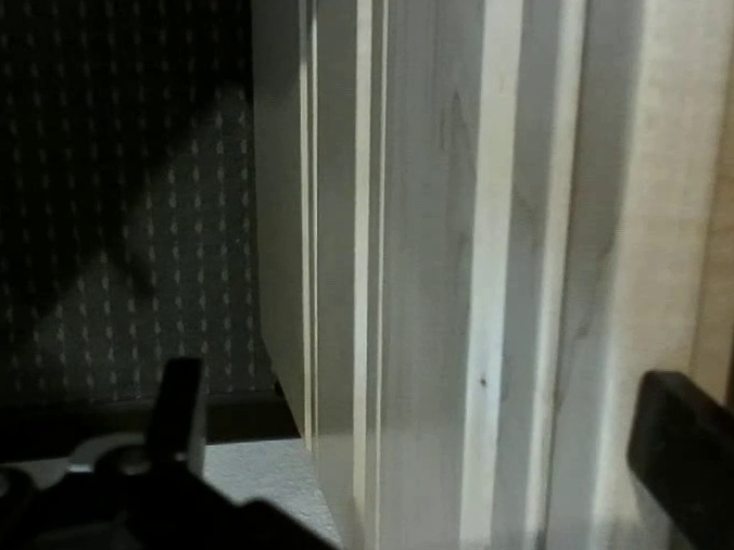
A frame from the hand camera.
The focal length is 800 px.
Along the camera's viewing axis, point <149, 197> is 80.2 cm out.
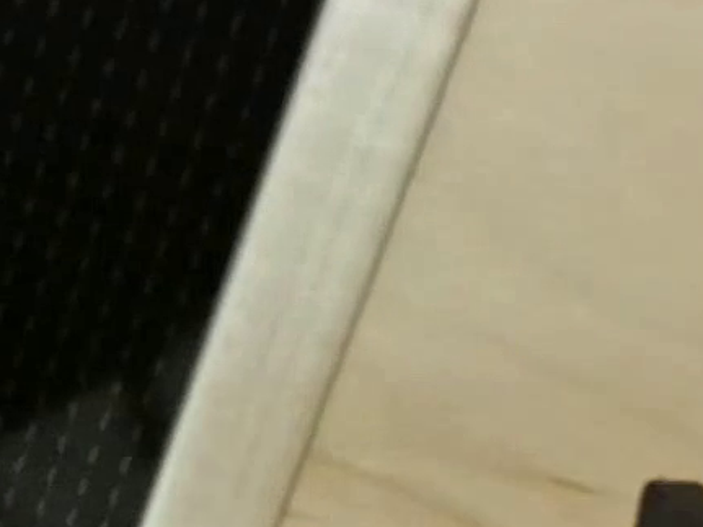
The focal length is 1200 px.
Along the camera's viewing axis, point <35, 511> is 87.9 cm out.
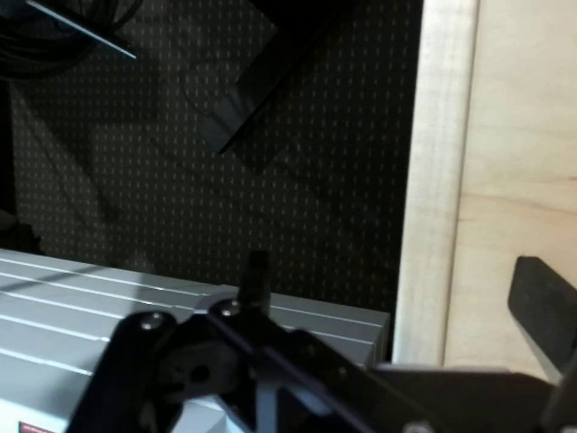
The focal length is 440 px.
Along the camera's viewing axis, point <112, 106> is 110.8 cm out.
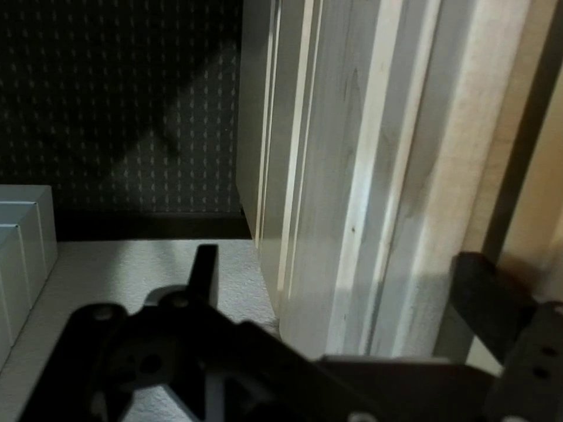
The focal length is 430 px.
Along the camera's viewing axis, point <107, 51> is 73.4 cm out.
